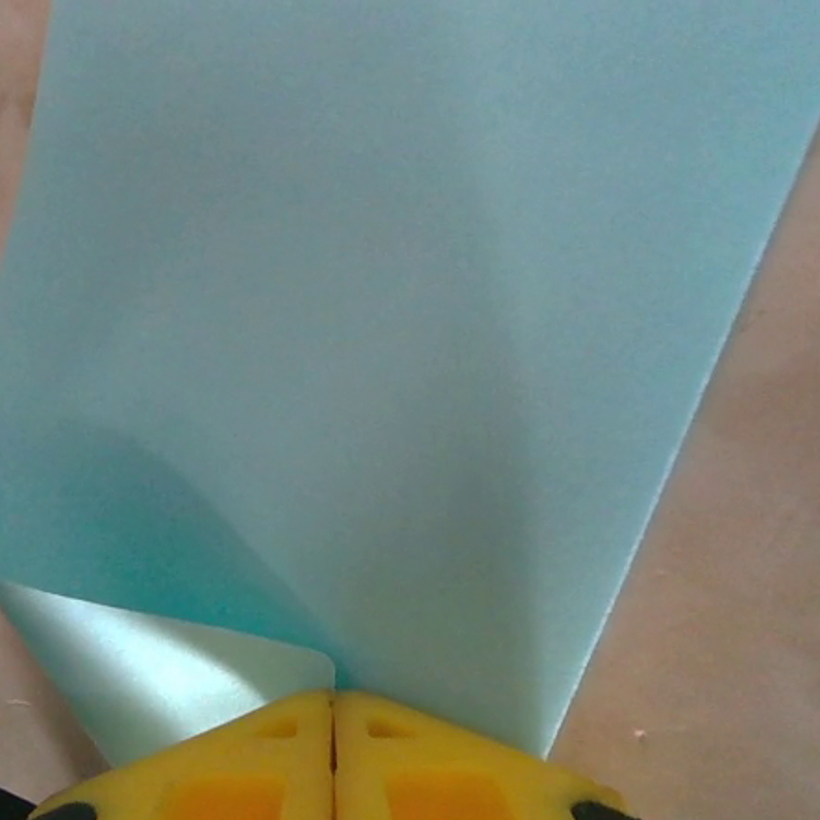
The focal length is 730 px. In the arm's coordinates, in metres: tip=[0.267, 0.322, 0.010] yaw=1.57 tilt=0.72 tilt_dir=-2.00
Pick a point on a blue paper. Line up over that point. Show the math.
Blue paper: at (372, 285)
Where the gripper would land: (342, 724)
Error right in the image: about 0.006 m
Error up in the image: about 0.055 m
Image right, in the arm's axes = (cos(yaw), sin(yaw)) = (cos(1.57), sin(1.57)) = (0.001, 1.000)
Image up, in the arm's axes = (-sin(yaw), cos(yaw)) = (-1.000, 0.001)
Move = error right * image right + error up * image up = 0.006 * (0.001, 1.000) + 0.055 * (-1.000, 0.001) = (-0.055, 0.006) m
Target = tip + move = (0.267, 0.322) + (-0.055, 0.006) = (0.212, 0.328) m
Distance to move = sqrt((-0.055)^2 + 0.006^2) = 0.055 m
Lined up before moving (within 0.02 m)? 0.055 >= 0.02, so no
